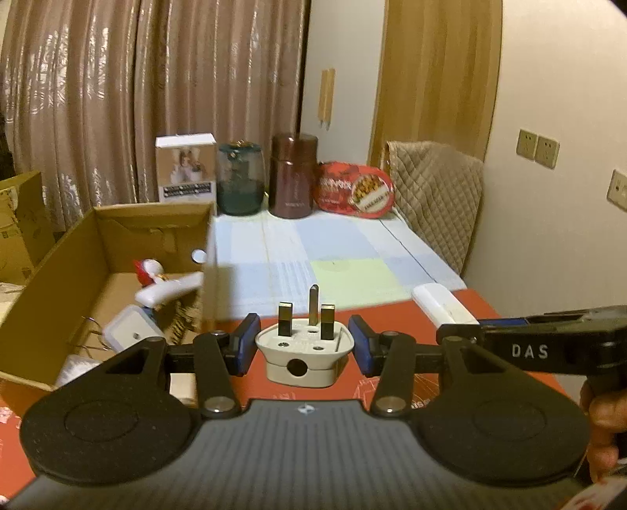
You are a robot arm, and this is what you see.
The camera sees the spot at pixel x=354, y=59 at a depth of eighty-two centimetres.
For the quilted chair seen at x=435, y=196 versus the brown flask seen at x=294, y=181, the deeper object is the quilted chair.
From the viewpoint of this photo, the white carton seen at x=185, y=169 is fifty-eight centimetres away.
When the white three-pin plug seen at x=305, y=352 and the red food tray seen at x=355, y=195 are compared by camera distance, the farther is the red food tray.
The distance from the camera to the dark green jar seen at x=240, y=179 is sixty-five centimetres.
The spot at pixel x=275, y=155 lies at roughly sixty-five centimetres from the camera.
